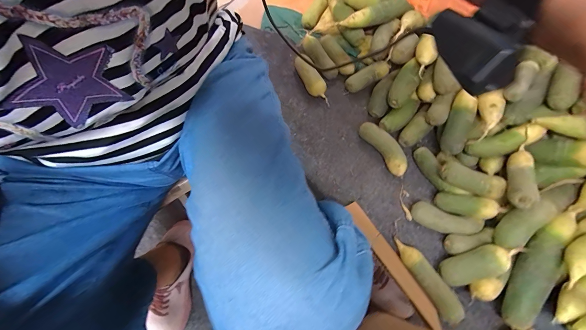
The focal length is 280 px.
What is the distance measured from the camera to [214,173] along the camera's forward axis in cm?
23.0

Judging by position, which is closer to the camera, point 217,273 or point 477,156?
point 217,273

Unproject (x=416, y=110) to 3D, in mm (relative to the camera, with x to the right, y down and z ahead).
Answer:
(325, -142, 725)

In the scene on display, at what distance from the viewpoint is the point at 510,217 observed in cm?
56.0

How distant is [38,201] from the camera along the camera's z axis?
29.6 centimetres

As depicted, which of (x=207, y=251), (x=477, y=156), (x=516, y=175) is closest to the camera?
(x=207, y=251)

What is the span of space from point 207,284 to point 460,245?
0.570 meters

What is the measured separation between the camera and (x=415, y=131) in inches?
27.26

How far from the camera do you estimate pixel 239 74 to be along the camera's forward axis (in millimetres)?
345

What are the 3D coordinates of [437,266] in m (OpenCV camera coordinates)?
(0.307, 0.215, 0.584)

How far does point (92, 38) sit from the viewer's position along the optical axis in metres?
0.200

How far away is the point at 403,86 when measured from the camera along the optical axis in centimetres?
66.5

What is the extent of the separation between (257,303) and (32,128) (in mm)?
220

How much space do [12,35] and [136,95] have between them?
88mm

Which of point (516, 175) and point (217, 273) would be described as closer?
point (217, 273)

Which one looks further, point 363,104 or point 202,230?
point 363,104

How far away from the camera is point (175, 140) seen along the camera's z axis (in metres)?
0.329

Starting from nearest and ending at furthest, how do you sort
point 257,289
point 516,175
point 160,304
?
point 257,289 < point 160,304 < point 516,175

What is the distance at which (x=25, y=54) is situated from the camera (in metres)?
0.182

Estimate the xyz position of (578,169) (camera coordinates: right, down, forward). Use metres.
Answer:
(0.610, 0.011, 0.588)

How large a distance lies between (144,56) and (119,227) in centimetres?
21.3

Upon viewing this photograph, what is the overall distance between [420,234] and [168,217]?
56.7 cm

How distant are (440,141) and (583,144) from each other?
250mm
